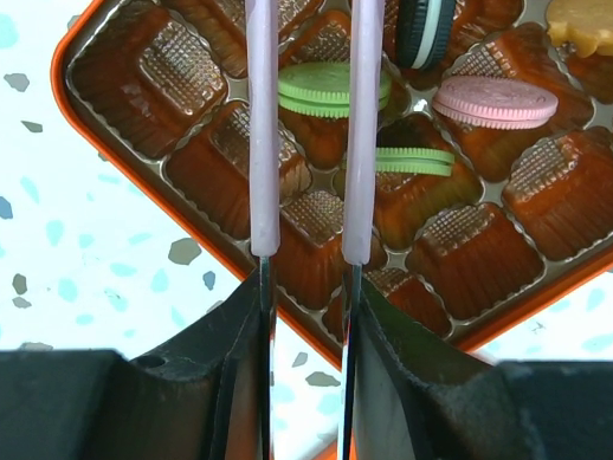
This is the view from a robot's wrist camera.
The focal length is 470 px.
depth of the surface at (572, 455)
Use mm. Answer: 30mm
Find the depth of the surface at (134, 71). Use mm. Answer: 191mm
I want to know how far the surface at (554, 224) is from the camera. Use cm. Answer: 19.2cm
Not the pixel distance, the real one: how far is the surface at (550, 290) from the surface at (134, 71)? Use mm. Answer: 187mm
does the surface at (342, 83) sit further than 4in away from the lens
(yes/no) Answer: yes
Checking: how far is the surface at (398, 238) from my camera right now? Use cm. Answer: 18.4cm
